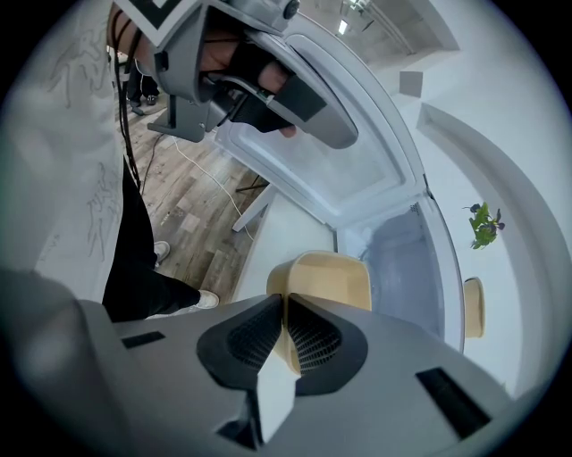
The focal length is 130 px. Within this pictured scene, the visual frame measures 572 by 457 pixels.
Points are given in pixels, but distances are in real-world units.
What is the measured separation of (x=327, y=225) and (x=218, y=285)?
0.798 metres

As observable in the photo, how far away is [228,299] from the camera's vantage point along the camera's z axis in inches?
30.86

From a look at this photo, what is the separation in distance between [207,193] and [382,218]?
3.553 feet

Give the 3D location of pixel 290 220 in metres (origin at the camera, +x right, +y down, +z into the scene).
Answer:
(0.011, -0.012, 0.284)

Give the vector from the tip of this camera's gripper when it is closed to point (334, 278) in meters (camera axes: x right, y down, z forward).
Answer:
(0.068, 0.010, 0.046)

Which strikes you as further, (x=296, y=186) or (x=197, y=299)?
(x=197, y=299)

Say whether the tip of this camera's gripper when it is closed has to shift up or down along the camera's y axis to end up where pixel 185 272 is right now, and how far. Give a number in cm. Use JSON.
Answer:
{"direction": "down", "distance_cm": 23.1}

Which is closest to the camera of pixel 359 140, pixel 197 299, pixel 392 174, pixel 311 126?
pixel 311 126

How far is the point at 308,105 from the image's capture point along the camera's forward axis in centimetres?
6.7

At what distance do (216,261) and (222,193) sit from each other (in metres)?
0.540

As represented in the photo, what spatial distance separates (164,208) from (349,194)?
1050 millimetres

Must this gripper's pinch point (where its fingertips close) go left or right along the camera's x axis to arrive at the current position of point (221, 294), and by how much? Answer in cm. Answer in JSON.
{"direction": "left", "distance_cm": 40.7}

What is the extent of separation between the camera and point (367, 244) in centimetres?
38.9

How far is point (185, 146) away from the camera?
3.007 feet

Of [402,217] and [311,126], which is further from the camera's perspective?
[402,217]

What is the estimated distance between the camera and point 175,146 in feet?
2.821

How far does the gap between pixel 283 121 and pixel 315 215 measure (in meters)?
0.236

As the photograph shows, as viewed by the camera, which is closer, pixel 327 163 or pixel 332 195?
pixel 327 163

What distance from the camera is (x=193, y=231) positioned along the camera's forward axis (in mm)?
799

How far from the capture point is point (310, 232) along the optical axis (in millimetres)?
312

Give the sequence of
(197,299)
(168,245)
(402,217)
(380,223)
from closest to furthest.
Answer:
(402,217) → (380,223) → (197,299) → (168,245)

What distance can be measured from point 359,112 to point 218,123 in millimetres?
180

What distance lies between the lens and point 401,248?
1.269 ft

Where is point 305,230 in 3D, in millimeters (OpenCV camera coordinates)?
(46, 9, 302)

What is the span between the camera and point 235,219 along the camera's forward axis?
100.5 centimetres

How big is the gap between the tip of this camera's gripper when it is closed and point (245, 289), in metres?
0.108

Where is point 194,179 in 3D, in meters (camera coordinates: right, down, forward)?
(-0.705, -0.366, 0.898)
